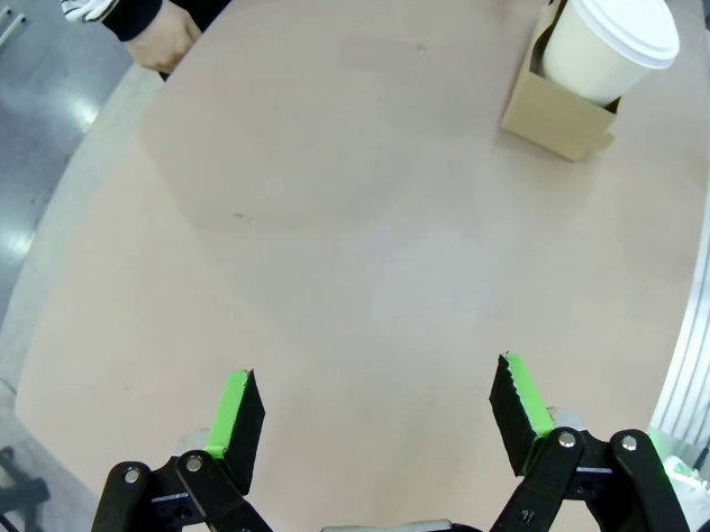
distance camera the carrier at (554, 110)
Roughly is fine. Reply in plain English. The carrier at (554, 110) has a depth from the camera of 12 inches.
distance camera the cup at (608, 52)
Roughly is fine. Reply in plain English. The cup at (608, 52) has a depth from the camera of 8 inches.
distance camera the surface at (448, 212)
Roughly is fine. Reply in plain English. The surface at (448, 212) has a depth from the camera of 14 inches.
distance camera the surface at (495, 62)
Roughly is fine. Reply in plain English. The surface at (495, 62) has a depth from the camera of 15 inches.
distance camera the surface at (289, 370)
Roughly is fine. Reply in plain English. The surface at (289, 370) has a depth from the camera of 13 inches.
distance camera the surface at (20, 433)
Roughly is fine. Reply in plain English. The surface at (20, 433) has a depth from the camera of 52 inches.
